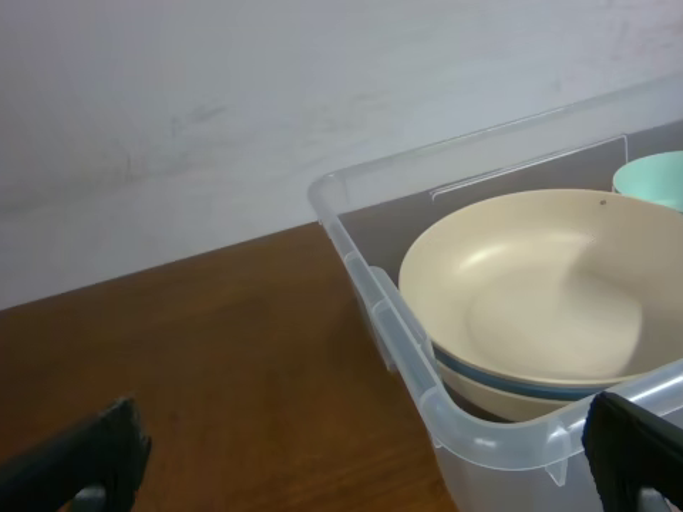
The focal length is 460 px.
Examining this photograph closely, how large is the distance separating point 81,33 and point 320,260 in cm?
35.3

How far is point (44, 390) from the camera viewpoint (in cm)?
43.6

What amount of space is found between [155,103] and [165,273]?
205mm

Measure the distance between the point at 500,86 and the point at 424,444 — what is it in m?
0.49

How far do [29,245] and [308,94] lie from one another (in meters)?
0.39

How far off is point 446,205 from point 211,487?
271mm

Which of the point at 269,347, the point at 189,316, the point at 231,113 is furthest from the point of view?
the point at 231,113

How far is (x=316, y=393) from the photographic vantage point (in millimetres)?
348

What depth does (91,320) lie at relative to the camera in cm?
53.4

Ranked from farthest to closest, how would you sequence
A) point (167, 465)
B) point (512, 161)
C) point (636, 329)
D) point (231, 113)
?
point (231, 113) > point (512, 161) > point (167, 465) > point (636, 329)

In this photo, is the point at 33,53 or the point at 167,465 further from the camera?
the point at 33,53

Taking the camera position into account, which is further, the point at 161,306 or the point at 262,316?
the point at 161,306

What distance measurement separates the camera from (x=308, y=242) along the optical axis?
0.58 m

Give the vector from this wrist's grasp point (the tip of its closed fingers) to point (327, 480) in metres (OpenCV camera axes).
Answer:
(-0.013, 0.103, 0.187)

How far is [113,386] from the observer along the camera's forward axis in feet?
1.37

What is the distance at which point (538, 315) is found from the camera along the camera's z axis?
0.32 m

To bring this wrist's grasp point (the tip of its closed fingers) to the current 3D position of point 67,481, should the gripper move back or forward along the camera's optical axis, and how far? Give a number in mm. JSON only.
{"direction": "back", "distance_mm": 21}

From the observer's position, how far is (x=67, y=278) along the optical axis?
0.62 m

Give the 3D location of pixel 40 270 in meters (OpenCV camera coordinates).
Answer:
(-0.381, 0.019, 0.608)

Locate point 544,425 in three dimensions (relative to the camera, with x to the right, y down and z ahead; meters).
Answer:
(0.059, 0.050, 0.130)

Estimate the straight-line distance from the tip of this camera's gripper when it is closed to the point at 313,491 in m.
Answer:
0.21

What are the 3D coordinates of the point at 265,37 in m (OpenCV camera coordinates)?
(-0.087, -0.251, 0.535)

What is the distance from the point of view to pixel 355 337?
1.295 ft

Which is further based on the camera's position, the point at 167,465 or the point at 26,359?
the point at 26,359

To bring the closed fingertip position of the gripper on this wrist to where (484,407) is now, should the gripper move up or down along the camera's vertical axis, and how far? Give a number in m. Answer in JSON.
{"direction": "down", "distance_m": 0.051}

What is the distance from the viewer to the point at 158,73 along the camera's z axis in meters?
0.54

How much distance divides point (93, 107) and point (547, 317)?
0.53m
